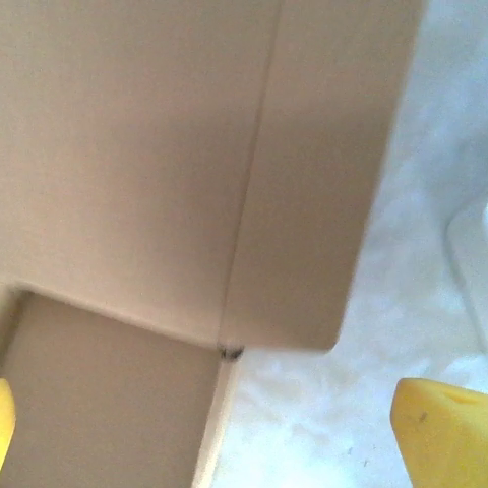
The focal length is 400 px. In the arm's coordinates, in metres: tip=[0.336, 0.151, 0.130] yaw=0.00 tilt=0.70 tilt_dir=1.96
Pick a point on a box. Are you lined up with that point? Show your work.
Box: at (157, 167)
Going straight down, the gripper lands at: (272, 357)
Gap right in the image ≈ -0.035 m
Gap up in the image ≈ 0.080 m
Image right, in the arm's axes = (cos(yaw), sin(yaw)) = (cos(0.00), sin(0.00)) = (1.000, 0.000)
Image up, in the arm's axes = (-sin(yaw), cos(yaw)) = (0.000, 1.000)
Move = gap right · image right + gap up · image up = -0.035 · (1.000, 0.000) + 0.080 · (0.000, 1.000) = (-0.035, 0.080) m
New position = tip + move = (0.336, 0.151) + (-0.035, 0.080) = (0.301, 0.231) m
Distance to move = √((-0.035)² + 0.080²) = 0.087 m
Lined up (within 0.02 m)? 0.087 ≥ 0.02, so no
